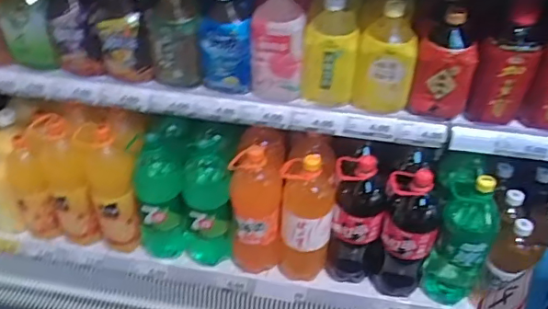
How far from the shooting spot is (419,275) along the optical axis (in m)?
1.065

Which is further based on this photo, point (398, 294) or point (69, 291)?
point (69, 291)

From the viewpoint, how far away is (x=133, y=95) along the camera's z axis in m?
1.025

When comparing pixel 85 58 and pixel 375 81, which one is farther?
pixel 85 58

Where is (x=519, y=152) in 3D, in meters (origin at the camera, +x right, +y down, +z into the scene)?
(0.409, -0.004, 0.901)

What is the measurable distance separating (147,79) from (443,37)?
0.530 metres

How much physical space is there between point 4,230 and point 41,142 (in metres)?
0.296

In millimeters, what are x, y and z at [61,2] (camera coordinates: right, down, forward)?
(-371, -266, 943)

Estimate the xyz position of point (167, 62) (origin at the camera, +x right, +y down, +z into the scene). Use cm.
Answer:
(-19.0, -16.4, 96.8)

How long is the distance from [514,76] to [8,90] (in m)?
0.931

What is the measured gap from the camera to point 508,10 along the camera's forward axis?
781mm

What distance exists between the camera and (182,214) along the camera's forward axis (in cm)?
110.3

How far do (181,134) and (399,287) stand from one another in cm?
55.5

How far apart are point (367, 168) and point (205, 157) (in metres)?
0.317

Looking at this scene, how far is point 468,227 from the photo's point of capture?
1038 millimetres

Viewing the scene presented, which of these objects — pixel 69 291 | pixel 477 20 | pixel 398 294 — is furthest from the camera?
pixel 69 291

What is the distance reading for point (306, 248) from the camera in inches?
42.44

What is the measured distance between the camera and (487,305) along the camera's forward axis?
1.031ft

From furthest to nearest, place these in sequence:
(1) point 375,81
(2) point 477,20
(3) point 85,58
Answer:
(3) point 85,58 → (1) point 375,81 → (2) point 477,20

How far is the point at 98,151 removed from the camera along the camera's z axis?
1.048 metres

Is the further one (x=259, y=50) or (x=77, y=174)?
(x=77, y=174)

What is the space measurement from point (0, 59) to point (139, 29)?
314mm

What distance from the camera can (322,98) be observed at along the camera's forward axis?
3.096ft
